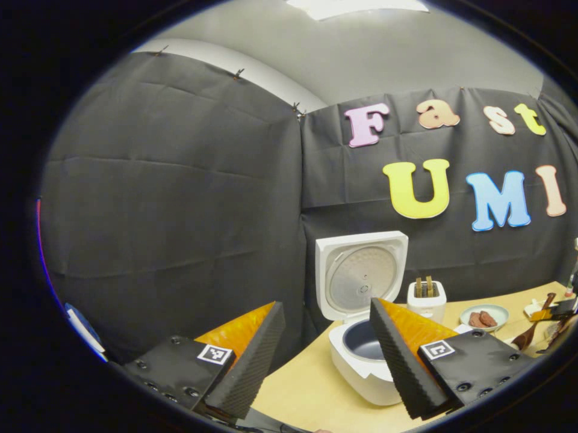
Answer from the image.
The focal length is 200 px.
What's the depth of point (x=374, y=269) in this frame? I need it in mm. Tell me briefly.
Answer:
Point (x=374, y=269) has a depth from the camera of 443 mm.
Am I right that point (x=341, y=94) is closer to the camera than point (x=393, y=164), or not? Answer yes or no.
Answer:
no
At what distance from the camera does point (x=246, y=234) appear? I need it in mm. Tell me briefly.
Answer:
The z-distance from the camera to point (x=246, y=234) is 900 mm.
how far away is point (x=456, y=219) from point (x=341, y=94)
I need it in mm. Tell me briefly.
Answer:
The Euclidean distance from point (x=341, y=94) to point (x=456, y=219) measures 3067 mm.
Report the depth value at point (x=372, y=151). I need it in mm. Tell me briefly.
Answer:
Point (x=372, y=151) is at a depth of 975 mm.
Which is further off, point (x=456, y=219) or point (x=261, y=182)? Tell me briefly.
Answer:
In this photo, of point (x=456, y=219) and point (x=261, y=182), the more distant one is point (x=261, y=182).
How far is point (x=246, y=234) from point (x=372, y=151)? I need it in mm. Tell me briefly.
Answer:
Between point (x=246, y=234) and point (x=372, y=151), the distance is 856 mm.
